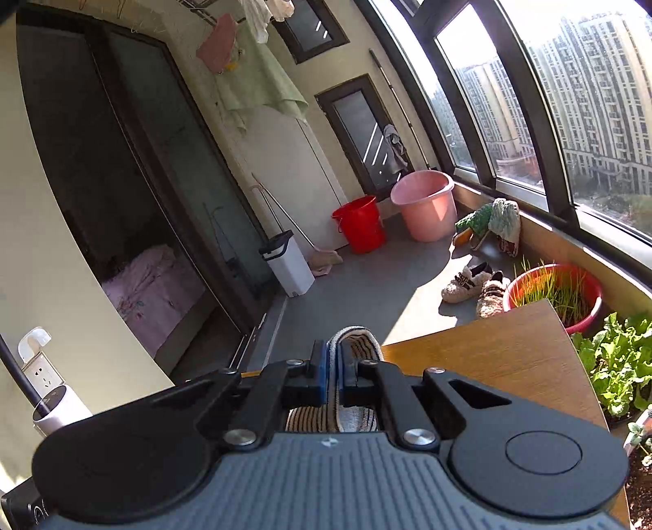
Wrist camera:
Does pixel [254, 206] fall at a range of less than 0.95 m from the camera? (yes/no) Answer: no
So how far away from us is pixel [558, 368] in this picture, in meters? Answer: The photo places pixel [558, 368] at a depth of 0.2 m.
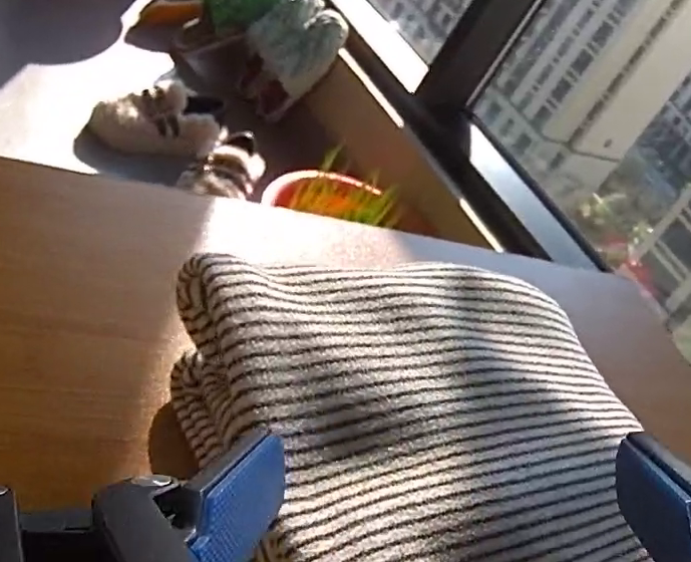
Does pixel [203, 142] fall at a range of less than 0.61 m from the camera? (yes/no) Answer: no
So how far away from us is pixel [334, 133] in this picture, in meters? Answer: The photo places pixel [334, 133] at a depth of 1.4 m.
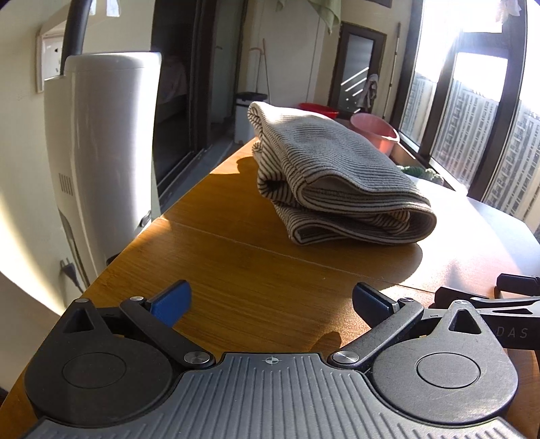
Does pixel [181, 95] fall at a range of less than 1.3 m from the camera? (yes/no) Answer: no
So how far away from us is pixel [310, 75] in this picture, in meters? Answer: The photo places pixel [310, 75] at a depth of 2.0 m.
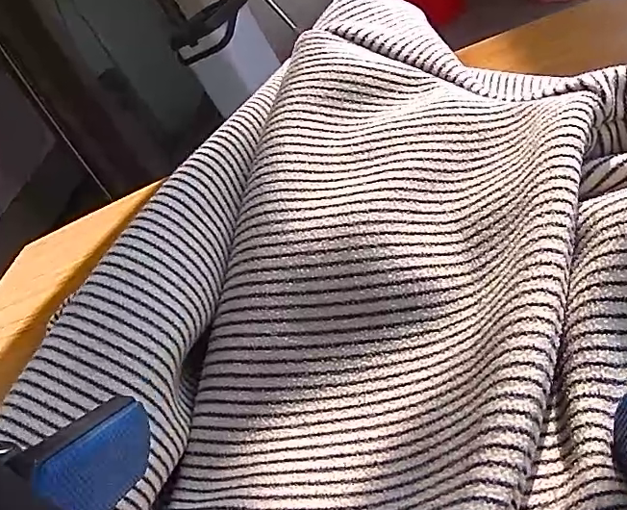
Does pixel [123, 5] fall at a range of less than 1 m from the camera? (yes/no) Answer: no
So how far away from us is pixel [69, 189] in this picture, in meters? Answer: The photo places pixel [69, 189] at a depth of 2.5 m.
